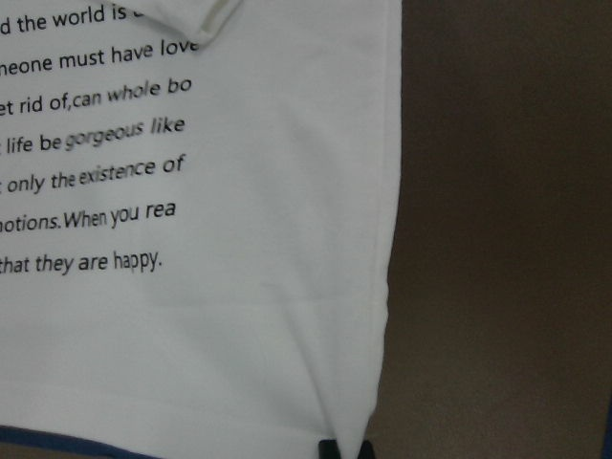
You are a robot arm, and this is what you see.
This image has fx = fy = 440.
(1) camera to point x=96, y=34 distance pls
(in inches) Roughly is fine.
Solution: around 9in
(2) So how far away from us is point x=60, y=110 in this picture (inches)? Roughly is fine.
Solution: around 9in
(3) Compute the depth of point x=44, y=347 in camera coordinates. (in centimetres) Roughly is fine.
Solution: around 22cm
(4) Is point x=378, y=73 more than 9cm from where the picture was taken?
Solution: yes
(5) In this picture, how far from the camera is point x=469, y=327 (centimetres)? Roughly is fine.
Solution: around 23cm
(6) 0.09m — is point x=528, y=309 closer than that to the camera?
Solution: no
